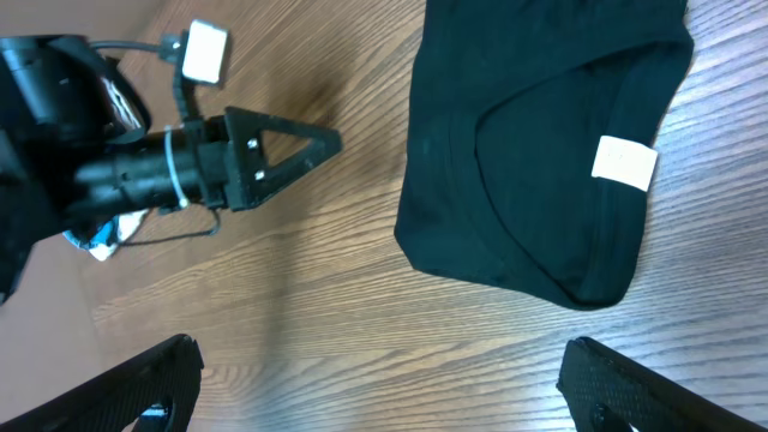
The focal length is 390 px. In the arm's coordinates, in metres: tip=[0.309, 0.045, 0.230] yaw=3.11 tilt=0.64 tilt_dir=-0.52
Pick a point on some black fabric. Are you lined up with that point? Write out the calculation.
Black fabric: at (547, 73)
Spot straight below the gripper: (553, 225)
Error right in the picture ≈ -0.011 m
Error up in the picture ≈ 0.108 m
Picture right, in the arm's axes = (cos(yaw), sin(yaw)) = (cos(3.11), sin(3.11)) = (-1.000, 0.032)
Picture up, in the arm's axes = (-sin(yaw), cos(yaw)) = (-0.032, -1.000)
Move = error right × picture right + error up × picture up = -0.011 × (-1.000, 0.032) + 0.108 × (-0.032, -1.000) = (0.008, -0.108) m
New position = tip + move = (0.309, 0.045) + (0.008, -0.108) = (0.317, -0.063) m
Length of the move = √(0.008² + (-0.108)²) = 0.108 m
Lined up (within 0.02 m)? 0.108 ≥ 0.02, so no
